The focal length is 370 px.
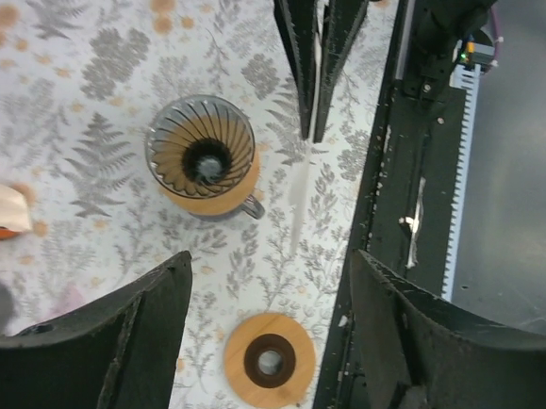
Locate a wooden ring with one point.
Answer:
[269,360]

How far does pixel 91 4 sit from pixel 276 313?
0.55 metres

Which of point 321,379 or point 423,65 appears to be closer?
point 321,379

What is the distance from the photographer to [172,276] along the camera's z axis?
0.12m

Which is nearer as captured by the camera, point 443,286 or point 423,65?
point 443,286

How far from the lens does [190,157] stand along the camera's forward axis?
42.6 cm

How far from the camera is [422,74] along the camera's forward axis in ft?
1.84

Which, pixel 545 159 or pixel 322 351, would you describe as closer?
pixel 322 351

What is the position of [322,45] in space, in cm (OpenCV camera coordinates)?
(2.3, -7.2, 16.9)

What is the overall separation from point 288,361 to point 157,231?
0.820 ft

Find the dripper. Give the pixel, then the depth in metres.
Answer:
(202, 159), 0.445 metres

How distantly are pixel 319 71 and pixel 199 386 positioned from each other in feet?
1.46

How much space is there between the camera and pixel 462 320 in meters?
0.08

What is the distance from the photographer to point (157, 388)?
0.10m

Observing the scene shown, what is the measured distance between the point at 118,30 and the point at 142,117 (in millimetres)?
150

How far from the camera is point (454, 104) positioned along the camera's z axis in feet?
1.85

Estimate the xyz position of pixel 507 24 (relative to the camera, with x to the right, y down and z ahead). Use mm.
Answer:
(379, -290, 595)

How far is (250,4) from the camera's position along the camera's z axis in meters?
0.59

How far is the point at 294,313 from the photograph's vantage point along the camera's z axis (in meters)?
0.50
